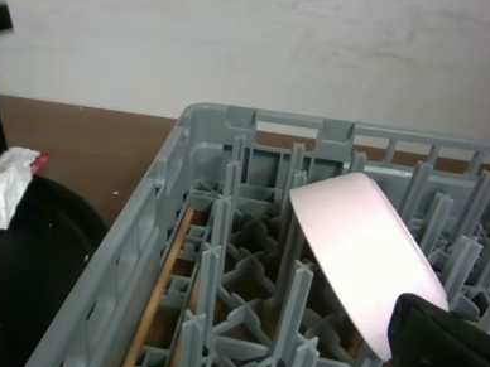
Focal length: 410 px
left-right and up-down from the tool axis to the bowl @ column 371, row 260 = 10.1 cm to the right and 7.1 cm down
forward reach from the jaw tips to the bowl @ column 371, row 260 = 11.0 cm
